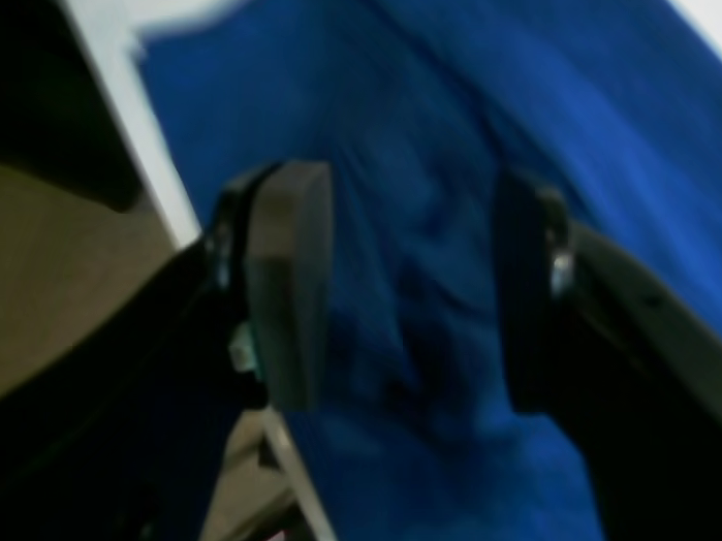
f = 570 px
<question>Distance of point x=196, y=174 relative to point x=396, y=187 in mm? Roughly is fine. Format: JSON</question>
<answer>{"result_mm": 100}</answer>
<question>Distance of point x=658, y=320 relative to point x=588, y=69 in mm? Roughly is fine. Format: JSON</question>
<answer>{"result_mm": 185}</answer>
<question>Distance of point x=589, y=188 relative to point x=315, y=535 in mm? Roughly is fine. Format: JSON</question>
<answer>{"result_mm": 180}</answer>
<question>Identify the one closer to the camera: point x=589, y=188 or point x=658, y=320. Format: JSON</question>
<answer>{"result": "point x=658, y=320"}</answer>
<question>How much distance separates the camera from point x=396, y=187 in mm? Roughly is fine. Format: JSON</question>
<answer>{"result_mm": 244}</answer>
